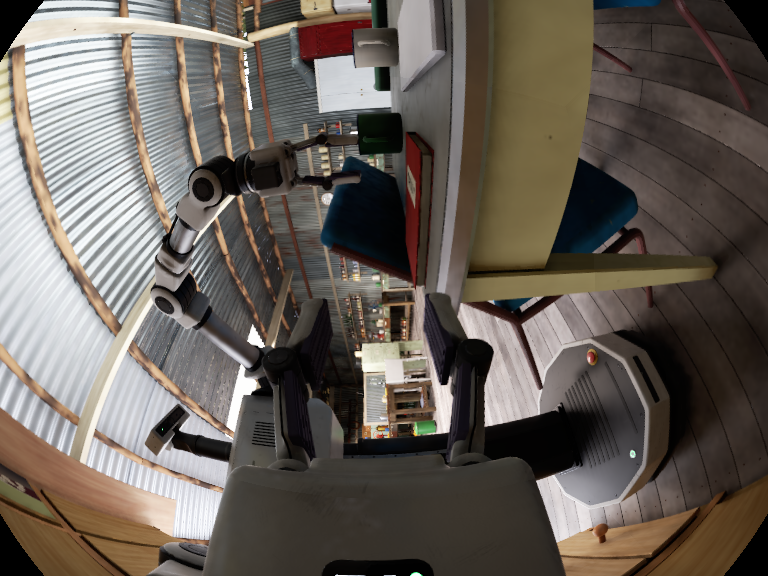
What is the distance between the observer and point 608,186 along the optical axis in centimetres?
37.2

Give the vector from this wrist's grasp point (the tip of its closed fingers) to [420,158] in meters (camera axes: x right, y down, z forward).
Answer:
(0.036, -0.135, 0.083)

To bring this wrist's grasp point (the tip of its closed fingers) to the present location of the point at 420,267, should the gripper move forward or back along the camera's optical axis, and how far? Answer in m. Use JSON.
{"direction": "forward", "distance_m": 0.169}

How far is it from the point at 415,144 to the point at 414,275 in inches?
5.95

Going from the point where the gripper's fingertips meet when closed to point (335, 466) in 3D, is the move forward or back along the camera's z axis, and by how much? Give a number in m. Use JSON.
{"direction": "back", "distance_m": 0.083}

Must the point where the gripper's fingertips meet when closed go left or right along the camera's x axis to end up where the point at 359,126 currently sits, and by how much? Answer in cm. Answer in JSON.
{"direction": "left", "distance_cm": 4.0}

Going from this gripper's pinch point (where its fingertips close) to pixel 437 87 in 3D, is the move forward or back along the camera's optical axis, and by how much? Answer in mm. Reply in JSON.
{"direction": "forward", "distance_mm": 34}

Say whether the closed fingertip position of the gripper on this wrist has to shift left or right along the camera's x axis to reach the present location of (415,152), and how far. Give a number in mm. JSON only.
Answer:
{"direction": "right", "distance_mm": 34}

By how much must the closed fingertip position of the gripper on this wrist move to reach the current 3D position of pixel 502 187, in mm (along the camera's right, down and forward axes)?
(109, -110, 77)

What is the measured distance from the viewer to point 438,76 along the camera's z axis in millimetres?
160

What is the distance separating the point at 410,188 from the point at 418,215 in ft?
0.194

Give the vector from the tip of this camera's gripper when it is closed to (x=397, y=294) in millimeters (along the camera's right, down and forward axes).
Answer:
(385, 163, 7437)

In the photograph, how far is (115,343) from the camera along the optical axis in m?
1.399

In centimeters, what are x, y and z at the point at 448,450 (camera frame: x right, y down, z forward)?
(2.2, 5.4, 7.7)

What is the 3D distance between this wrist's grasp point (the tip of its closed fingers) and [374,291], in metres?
7.334

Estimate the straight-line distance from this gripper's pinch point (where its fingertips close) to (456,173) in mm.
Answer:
124

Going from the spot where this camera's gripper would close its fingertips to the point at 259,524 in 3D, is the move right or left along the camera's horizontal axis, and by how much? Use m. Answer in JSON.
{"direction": "left", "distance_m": 0.021}

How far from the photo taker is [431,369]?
4.804m

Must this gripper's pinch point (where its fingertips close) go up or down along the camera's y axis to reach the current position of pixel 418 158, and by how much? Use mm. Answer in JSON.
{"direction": "up", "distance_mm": 138}

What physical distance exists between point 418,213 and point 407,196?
92 millimetres
